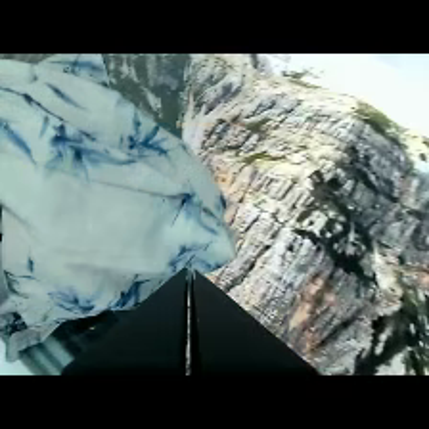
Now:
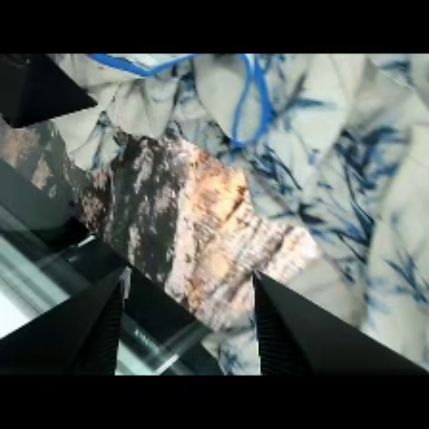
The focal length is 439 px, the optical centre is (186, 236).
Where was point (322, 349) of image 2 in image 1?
on the gripper
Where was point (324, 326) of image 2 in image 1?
on the gripper
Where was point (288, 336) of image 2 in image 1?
on the gripper
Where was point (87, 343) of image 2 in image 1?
on the gripper
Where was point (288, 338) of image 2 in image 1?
on the gripper
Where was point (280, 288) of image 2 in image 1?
on the gripper
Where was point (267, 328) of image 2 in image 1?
on the gripper
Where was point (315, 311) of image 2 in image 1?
on the gripper
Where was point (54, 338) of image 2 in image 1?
on the gripper
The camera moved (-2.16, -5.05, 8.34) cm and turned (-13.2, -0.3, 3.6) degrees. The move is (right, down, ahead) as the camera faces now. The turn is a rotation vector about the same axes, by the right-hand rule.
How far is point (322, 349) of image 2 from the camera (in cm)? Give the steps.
Match in image 1: it moves with the camera, so can't triangulate
Estimated depth ≈ 9.9 cm
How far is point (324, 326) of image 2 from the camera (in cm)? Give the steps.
Match in image 1: it moves with the camera, so can't triangulate
Estimated depth ≈ 11.0 cm
